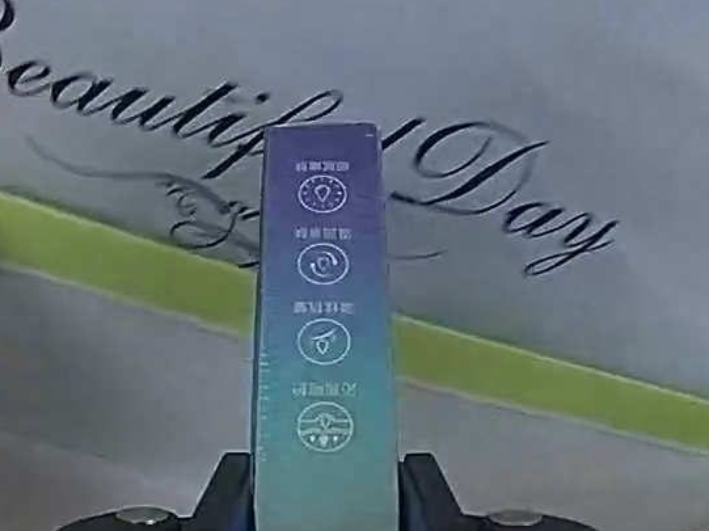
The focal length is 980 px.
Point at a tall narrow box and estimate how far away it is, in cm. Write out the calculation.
Position in the image: (325, 375)
Endpoints: (250, 435), (399, 435)
Apparent span = 399 - 250 = 149 px
Real span ≈ 2.0 cm
Depth = focal length × real span / apparent span = 980 × 2.0 / 149 = 13.2 cm
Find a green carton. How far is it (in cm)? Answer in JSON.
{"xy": [620, 395], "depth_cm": 25.0}
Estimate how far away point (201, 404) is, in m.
0.250
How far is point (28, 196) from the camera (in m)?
0.216
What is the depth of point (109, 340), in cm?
23.7
